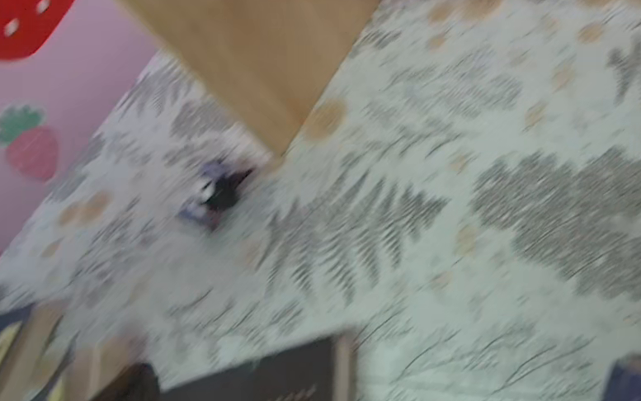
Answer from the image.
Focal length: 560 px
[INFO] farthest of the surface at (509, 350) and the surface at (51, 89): The surface at (51, 89)
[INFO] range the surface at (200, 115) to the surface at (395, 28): 9.4 inches
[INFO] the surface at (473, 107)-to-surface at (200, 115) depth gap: 9.1 inches
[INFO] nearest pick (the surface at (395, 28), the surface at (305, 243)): The surface at (305, 243)
